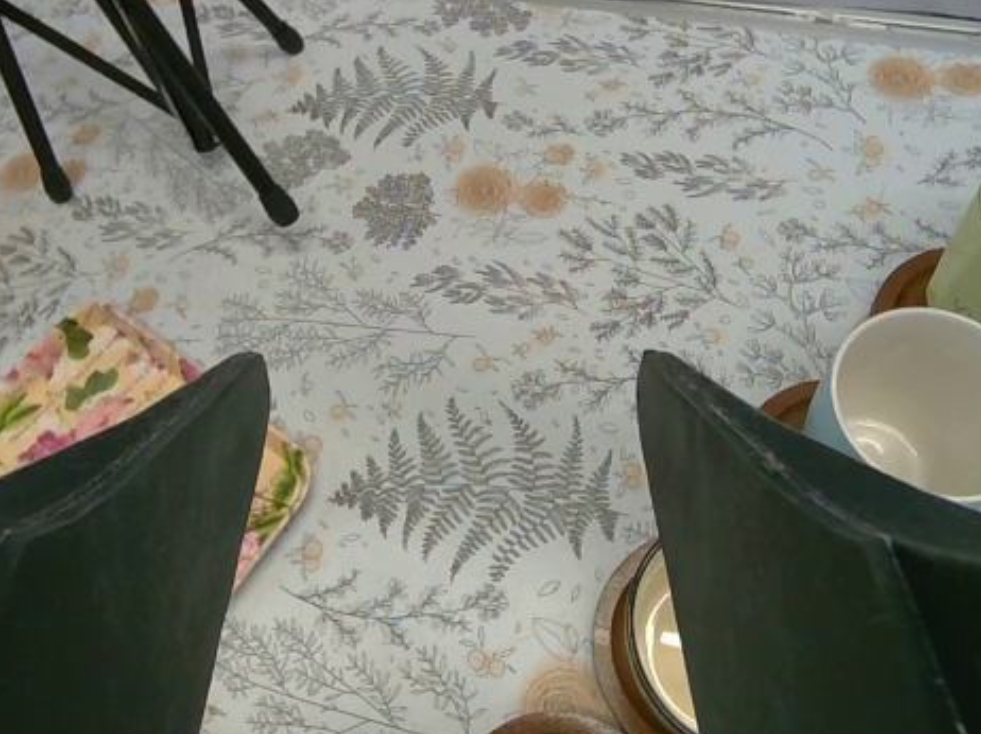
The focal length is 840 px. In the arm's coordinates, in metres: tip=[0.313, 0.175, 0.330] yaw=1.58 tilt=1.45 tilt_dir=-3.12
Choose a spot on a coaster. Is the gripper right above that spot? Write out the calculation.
Coaster: pixel (631, 709)
Going straight down, the gripper lands at: (559, 647)
Offset right in the picture ≈ 0.032 m
Offset up in the picture ≈ -0.029 m
Picture right, in the arm's axes = (cos(yaw), sin(yaw)) = (cos(1.58), sin(1.58)) = (-0.009, 1.000)
Picture up, in the arm's axes = (-sin(yaw), cos(yaw)) = (-1.000, -0.009)
Move = offset right × picture right + offset up × picture up = 0.032 × (-0.009, 1.000) + (-0.029) × (-1.000, -0.009) = (0.029, 0.032) m
New position = tip + move = (0.313, 0.175) + (0.029, 0.032) = (0.342, 0.207) m
Length of the move = √(0.029² + 0.032²) = 0.043 m
Lined up (within 0.02 m)? 0.043 ≥ 0.02, so no
